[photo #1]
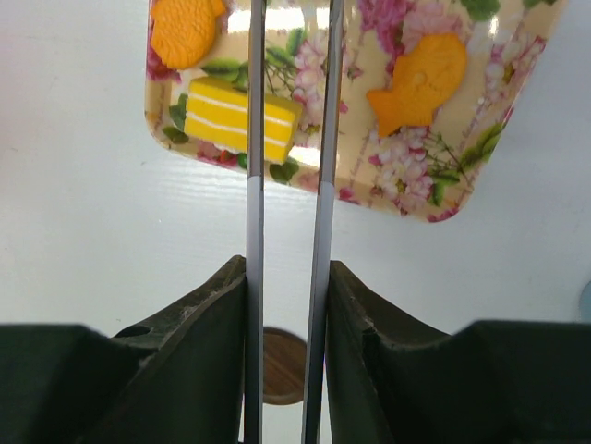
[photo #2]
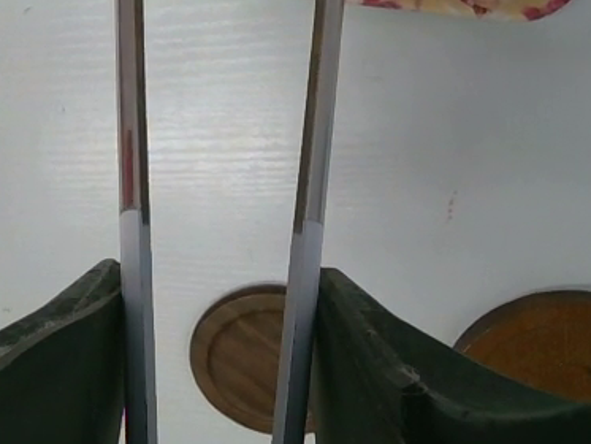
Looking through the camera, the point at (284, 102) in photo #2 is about twenty-seven centimetres away.
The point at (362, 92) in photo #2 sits twenty-six centimetres from the camera.
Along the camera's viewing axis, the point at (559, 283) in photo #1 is twenty-five centimetres out.
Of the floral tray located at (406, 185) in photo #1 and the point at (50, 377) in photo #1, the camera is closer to the point at (50, 377) in photo #1.
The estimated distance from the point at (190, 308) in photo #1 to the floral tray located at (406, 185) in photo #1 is nineteen centimetres.
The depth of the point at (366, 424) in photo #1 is seven centimetres.
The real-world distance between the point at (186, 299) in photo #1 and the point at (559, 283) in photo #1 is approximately twenty-seven centimetres.
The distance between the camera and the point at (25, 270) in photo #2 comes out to thirty-two centimetres.
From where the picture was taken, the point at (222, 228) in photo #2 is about thirty centimetres away.
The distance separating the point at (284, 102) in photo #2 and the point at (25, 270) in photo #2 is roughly seventeen centimetres.
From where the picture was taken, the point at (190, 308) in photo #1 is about nine centimetres away.
